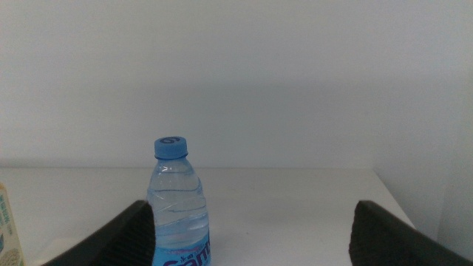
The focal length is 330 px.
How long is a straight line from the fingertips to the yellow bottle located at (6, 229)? ~33.1 cm
